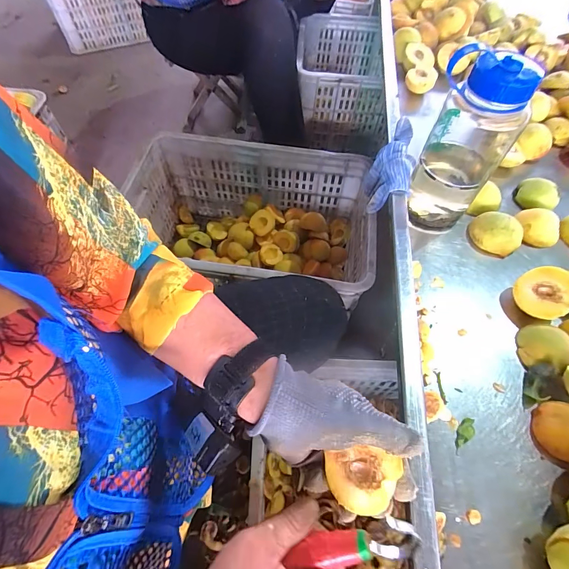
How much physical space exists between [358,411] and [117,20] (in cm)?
180.4

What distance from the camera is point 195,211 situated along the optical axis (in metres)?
0.99

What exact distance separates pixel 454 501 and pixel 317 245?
58.5cm

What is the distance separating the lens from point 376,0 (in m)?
1.16

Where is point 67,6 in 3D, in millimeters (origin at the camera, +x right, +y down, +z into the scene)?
(-848, -1085, 1298)

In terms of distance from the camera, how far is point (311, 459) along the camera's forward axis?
0.873 ft

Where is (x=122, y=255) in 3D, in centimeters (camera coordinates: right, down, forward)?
(-12.9, -2.3, 26.4)

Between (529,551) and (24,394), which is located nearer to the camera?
(24,394)

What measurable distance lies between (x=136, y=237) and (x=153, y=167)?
601mm

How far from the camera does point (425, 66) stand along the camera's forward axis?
0.64 meters

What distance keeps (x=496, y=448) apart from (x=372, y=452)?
181 mm

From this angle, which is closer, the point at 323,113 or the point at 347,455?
the point at 347,455

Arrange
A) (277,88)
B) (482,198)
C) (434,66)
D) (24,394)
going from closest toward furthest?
1. (24,394)
2. (482,198)
3. (434,66)
4. (277,88)

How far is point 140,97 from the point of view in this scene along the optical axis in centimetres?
136.9

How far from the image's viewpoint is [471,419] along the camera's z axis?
35.5 centimetres

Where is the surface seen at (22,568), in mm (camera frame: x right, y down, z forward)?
(-114, 124, 145)

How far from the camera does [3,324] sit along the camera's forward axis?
5.91 inches

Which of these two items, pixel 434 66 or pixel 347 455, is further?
pixel 434 66

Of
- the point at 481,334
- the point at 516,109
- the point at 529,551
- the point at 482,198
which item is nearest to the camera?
the point at 529,551

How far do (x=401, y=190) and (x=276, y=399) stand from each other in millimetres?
342

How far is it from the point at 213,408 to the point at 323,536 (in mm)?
121

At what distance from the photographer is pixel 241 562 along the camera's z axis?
20.9 cm

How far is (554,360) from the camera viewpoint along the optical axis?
0.37 metres
